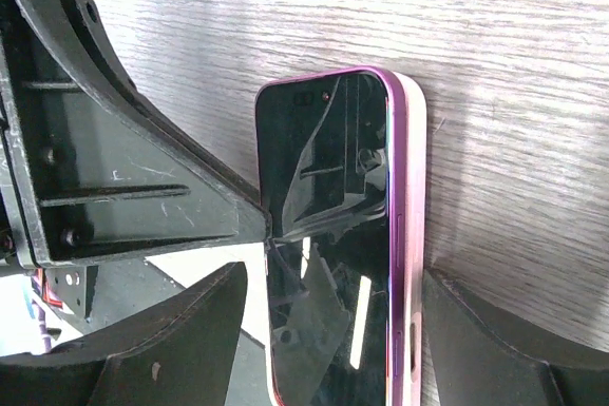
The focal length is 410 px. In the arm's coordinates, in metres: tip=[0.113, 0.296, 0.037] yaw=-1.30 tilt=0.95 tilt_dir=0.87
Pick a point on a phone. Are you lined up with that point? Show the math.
Phone: at (327, 274)
Spot straight below the gripper: (332, 279)
Offset right in the image: about -0.002 m
Offset up in the image: about 0.001 m
Image right, in the arm's axes = (cos(yaw), sin(yaw)) = (cos(-1.30), sin(-1.30)) = (0.267, -0.964)
Image up, in the arm's axes = (-sin(yaw), cos(yaw)) = (0.964, 0.267)
Move = offset right * image right + offset up * image up = -0.002 * (0.267, -0.964) + 0.001 * (0.964, 0.267) = (0.000, 0.002) m
Goal = tip + move = (0.113, 0.296) + (0.000, 0.002) = (0.113, 0.298) m
Distance to move = sqrt(0.000^2 + 0.002^2) = 0.002 m
Lined up (within 0.02 m)? 0.002 < 0.02, so yes
